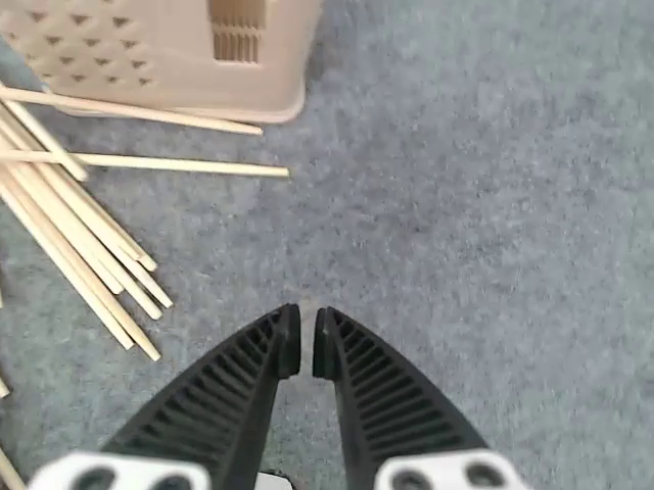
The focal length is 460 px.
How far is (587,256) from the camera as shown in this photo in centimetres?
29.8

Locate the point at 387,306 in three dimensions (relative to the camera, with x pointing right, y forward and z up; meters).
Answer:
(0.030, 0.269, -0.036)

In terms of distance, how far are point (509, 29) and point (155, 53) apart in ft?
0.789

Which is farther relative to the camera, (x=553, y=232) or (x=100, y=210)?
(x=553, y=232)

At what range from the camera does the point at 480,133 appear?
0.992 ft

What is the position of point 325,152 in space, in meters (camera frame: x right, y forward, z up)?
(-0.007, 0.281, 0.057)

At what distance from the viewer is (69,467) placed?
0.071 m

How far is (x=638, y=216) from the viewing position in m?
0.311

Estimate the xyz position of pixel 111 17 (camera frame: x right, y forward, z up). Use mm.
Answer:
(-92, 188, 93)

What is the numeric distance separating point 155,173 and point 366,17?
17.0cm

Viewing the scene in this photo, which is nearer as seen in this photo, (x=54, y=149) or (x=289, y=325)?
(x=289, y=325)

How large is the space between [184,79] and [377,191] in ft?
0.406

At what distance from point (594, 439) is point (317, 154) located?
23.7cm

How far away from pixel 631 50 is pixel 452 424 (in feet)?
1.197

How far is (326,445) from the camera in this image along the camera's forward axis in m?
0.247

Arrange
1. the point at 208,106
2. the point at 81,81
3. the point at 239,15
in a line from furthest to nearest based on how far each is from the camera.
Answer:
the point at 208,106 → the point at 81,81 → the point at 239,15

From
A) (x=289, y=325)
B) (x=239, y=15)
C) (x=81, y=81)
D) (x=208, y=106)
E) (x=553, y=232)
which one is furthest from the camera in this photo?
(x=553, y=232)

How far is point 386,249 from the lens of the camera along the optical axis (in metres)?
0.275

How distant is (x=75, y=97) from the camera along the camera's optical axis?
0.803ft

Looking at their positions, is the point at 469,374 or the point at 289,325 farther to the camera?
the point at 469,374

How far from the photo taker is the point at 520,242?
0.957 ft

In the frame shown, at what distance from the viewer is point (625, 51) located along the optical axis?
1.109 feet

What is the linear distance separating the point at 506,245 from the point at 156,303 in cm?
20.9
